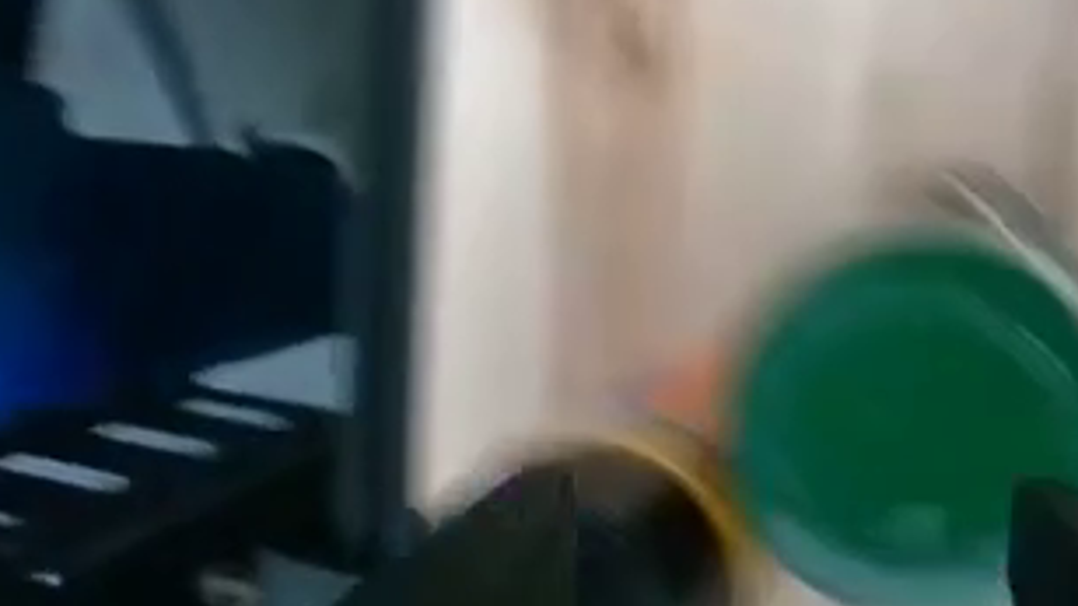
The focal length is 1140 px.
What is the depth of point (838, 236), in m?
0.231
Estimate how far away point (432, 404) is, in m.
0.266
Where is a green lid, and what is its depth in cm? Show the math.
Position in the image: (925, 394)
Edges: (790, 565), (1041, 277)
Size in the image = √((1041 - 790)² + (565 - 277)²) = 382 px
Actual size ≈ 4.3 cm
Distance from the camera = focal length · actual size / size in the image = 1140 · 4.3 / 382 = 12.8 cm
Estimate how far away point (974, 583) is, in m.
0.126
